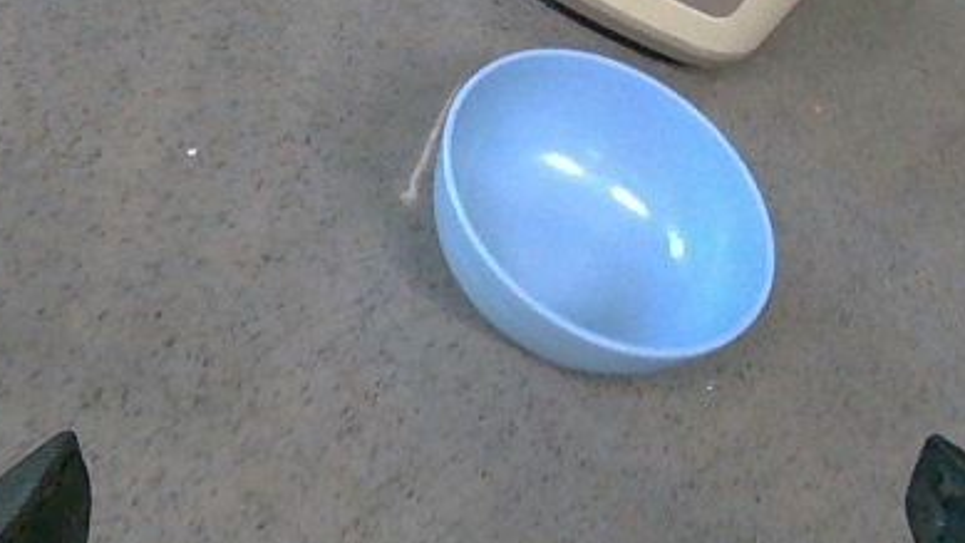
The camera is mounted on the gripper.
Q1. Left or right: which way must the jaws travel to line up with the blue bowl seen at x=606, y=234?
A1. Right.

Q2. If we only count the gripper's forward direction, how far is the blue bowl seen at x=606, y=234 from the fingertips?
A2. 281 millimeters along the approach axis.

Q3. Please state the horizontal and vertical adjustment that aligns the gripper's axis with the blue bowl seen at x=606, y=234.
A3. It's 77 millimeters right and 124 millimeters down.

